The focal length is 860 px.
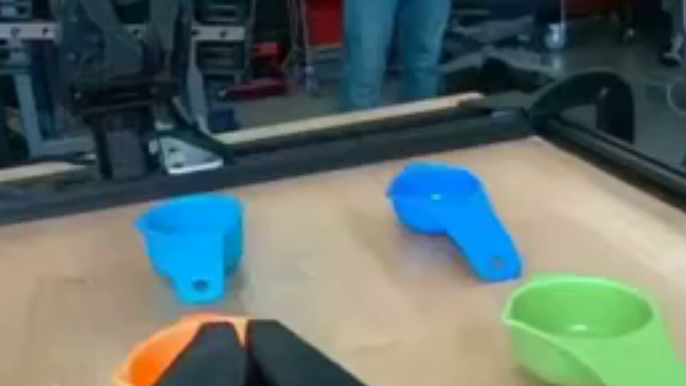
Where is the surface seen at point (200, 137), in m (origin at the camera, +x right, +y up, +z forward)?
(-0.129, 0.050, 0.770)

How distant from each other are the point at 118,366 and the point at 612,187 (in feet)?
1.29

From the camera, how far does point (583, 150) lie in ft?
2.48

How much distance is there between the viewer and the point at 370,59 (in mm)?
2403

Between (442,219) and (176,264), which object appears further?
(442,219)

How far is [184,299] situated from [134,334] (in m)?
0.04

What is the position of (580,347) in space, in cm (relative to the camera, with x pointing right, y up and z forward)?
(10.1, -6.8, 40.8)

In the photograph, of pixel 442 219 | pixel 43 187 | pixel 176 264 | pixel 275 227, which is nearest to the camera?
pixel 176 264

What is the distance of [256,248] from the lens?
622 mm

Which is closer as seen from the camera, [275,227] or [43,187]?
[275,227]

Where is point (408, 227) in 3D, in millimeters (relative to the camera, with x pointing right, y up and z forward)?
(42, -25, 639)

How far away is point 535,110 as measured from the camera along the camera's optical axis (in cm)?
80.9

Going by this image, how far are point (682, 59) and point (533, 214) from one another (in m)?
3.30

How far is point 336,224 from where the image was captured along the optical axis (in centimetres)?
65.6

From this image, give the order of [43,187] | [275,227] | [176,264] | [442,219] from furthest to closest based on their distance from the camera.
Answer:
[43,187]
[275,227]
[442,219]
[176,264]

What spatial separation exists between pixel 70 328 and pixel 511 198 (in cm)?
33.9

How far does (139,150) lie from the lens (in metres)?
0.73

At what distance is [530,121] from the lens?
0.81 m

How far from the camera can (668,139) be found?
3.14m

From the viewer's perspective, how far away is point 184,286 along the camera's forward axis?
0.53 meters

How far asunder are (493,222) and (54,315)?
28.7 centimetres

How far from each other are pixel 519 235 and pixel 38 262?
34.6cm
